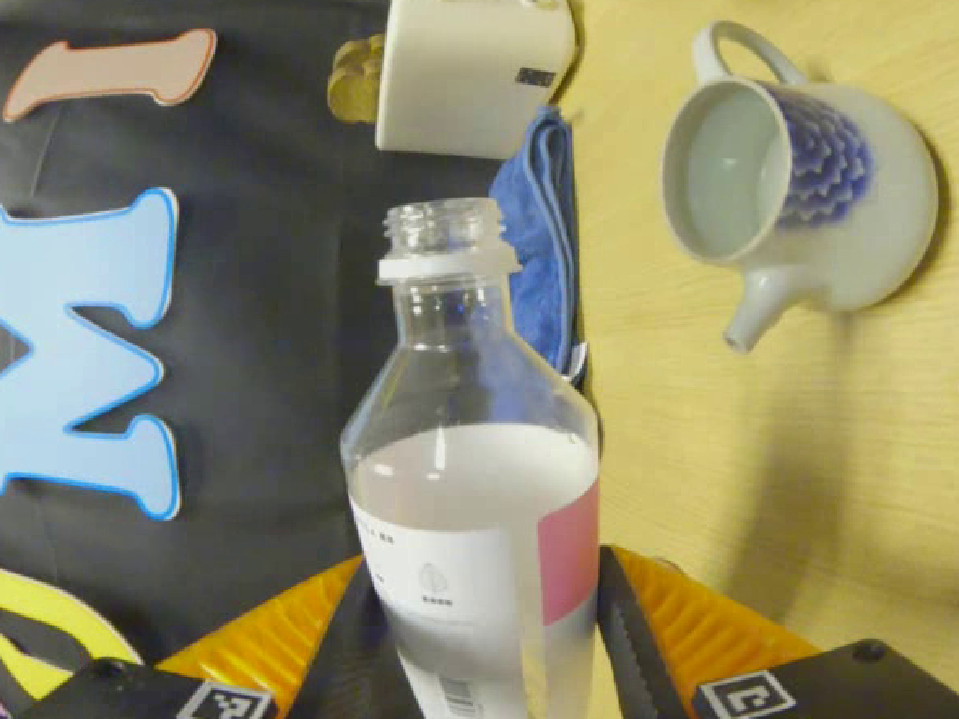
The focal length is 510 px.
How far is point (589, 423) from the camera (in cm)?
10.7
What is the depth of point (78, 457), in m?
0.41
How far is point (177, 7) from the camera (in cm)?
49.6
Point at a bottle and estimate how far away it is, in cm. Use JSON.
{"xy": [468, 435], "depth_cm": 9.3}
